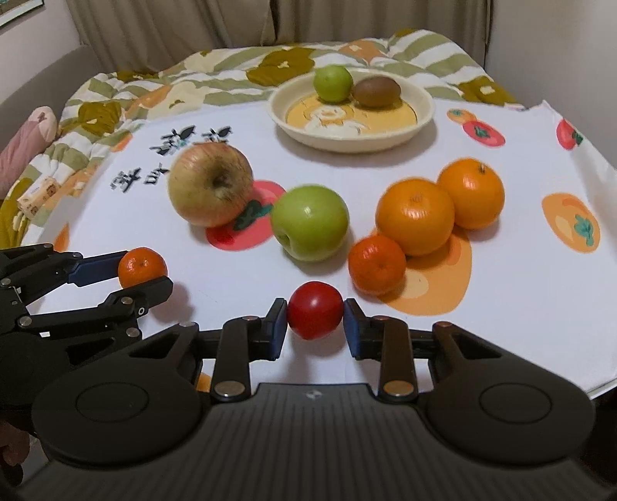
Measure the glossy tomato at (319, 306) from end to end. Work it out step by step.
True size ≈ 3.0 cm
Edge pixels: (291, 329), (338, 291)
Size in pixels = √((338 − 291)² + (329 − 291)²) = 60 px
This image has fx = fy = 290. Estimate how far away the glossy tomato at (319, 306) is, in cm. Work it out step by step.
Distance = focal length × true size / size in pixels = 290 × 3.0 / 60 = 14.5 cm
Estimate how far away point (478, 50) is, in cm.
101.8
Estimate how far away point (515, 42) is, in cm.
75.3
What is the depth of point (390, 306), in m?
0.188
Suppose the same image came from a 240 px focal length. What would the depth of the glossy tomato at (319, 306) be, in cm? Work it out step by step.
Distance = focal length × true size / size in pixels = 240 × 3.0 / 60 = 12.0 cm
